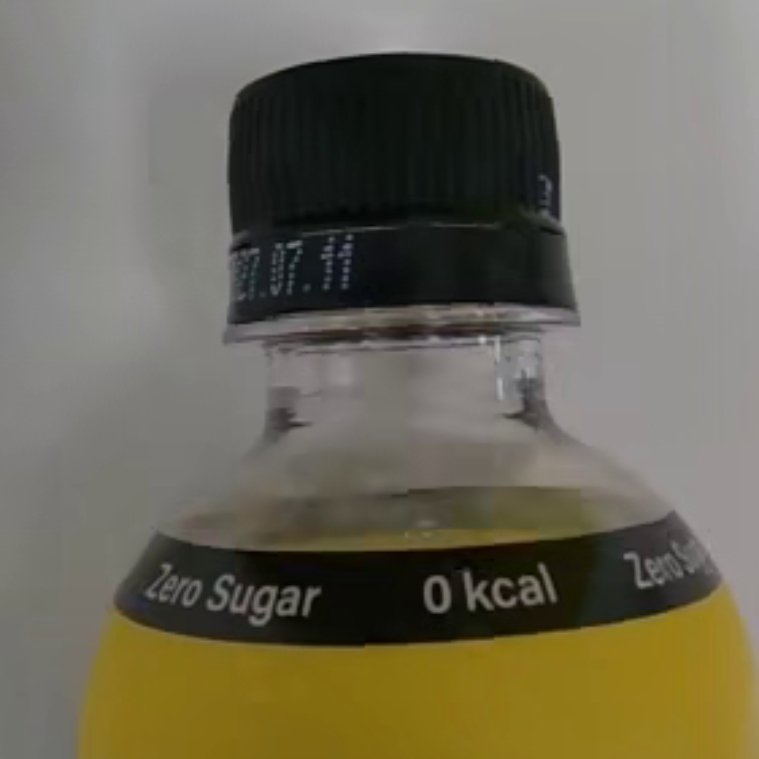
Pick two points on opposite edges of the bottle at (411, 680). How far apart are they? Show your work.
Physical size ≈ 5.8 cm
Edges: (93, 680), (754, 680)
Size in pixels = 754 - 93 = 661 px
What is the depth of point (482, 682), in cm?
7.9
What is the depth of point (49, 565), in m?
0.131
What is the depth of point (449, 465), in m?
0.092
